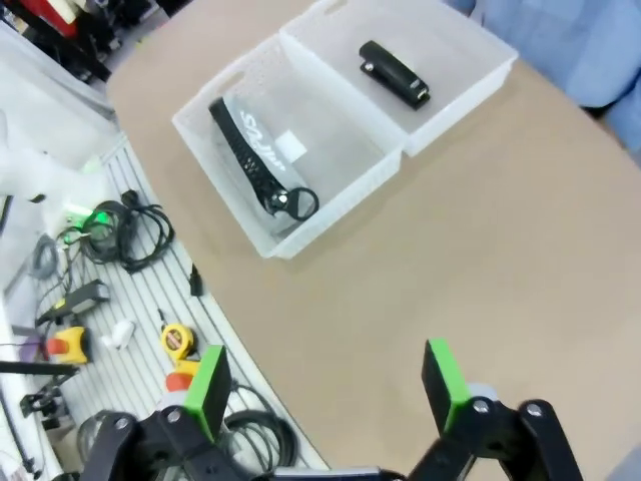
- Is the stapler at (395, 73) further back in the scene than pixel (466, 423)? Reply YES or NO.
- YES.
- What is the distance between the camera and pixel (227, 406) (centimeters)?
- 59.5cm.
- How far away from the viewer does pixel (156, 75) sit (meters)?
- 0.659m.
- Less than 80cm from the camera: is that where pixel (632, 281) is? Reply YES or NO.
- YES.
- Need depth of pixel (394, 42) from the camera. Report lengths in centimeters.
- 51.6cm.
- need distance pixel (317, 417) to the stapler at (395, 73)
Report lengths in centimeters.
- 46.5cm.
